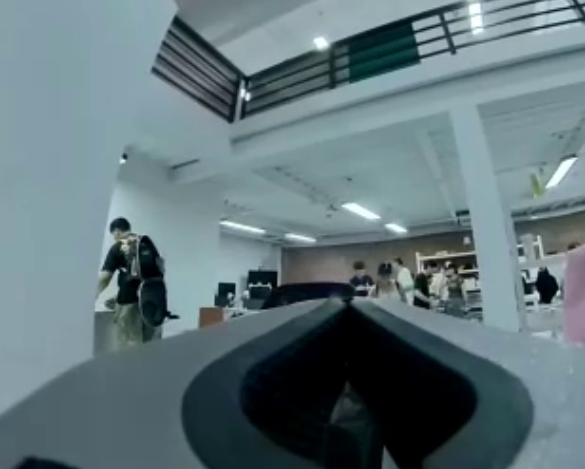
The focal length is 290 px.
Tell me the distance from the camera to the spot at pixel (118, 207). No need to be exact. Spell it out.
Answer: Three hundred thirty-four centimetres.
Let me know the depth of the spot at pixel (466, 135). No need to be exact. Spell it out.
Answer: One hundred eighty centimetres.
dist the spot at pixel (249, 168) to the spot at pixel (346, 90)? No need to be exact. Spell it out.
Answer: One hundred forty-five centimetres.
distance from the spot at pixel (171, 93) to the spot at pixel (118, 207)? No need to be exact. Spell it out.
Answer: One hundred sixty centimetres.
